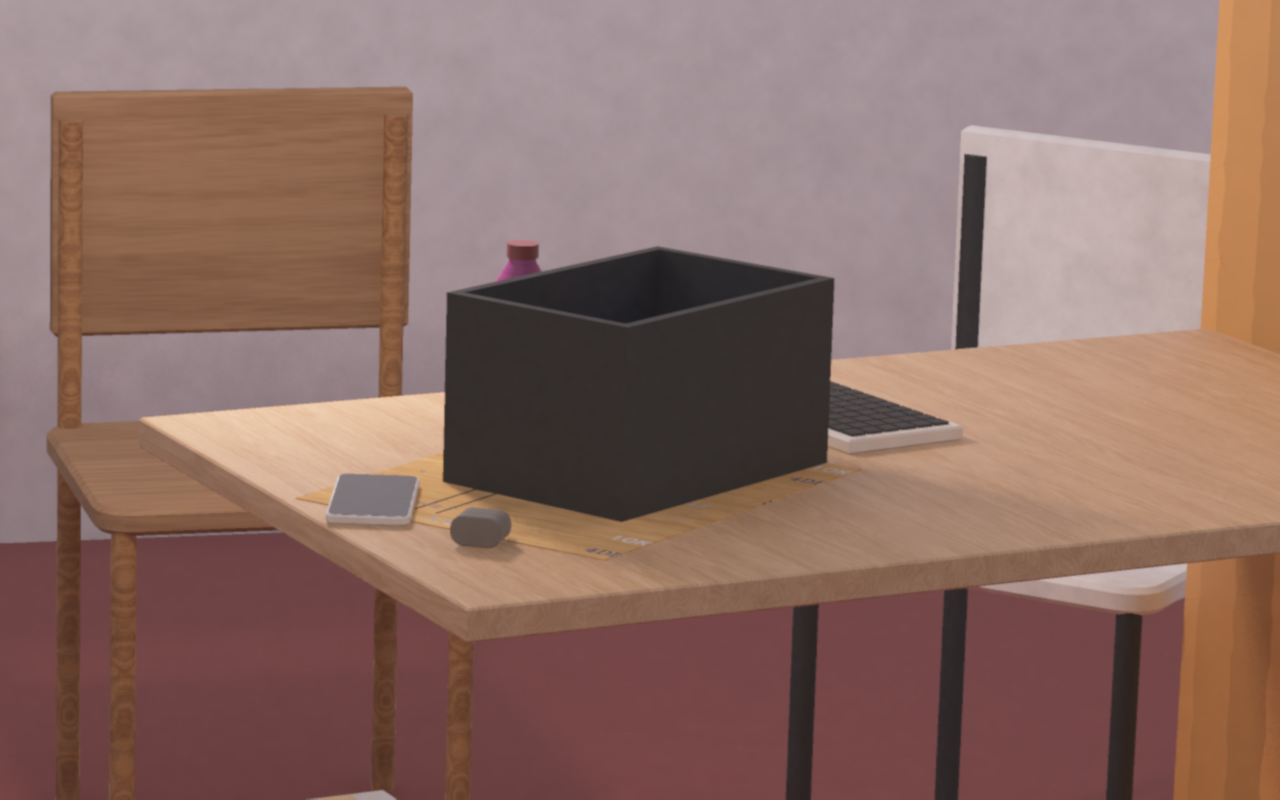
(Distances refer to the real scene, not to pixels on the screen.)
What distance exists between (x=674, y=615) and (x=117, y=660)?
147.2cm

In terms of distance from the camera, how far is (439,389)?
7.01 meters

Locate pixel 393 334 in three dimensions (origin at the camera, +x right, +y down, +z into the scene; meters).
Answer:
(-0.289, -0.077, 5.683)

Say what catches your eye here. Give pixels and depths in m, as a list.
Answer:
- plug (480, 527): 4.033 m

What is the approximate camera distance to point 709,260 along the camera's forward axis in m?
4.40

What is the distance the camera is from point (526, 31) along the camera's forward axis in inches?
272.50

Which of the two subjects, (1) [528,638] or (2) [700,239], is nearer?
(1) [528,638]

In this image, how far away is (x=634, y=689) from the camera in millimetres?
6265

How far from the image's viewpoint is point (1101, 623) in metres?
6.65

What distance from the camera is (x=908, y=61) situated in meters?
7.09

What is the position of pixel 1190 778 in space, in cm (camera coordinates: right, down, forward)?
(57.8, 39.7, 509.0)

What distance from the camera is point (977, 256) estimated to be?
18.065 ft

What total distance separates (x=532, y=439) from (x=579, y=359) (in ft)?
0.30

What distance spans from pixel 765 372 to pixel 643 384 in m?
0.18

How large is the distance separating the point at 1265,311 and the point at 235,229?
1.32 metres

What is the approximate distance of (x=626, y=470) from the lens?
4.13m

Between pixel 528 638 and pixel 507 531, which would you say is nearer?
pixel 507 531

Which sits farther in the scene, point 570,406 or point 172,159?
point 172,159
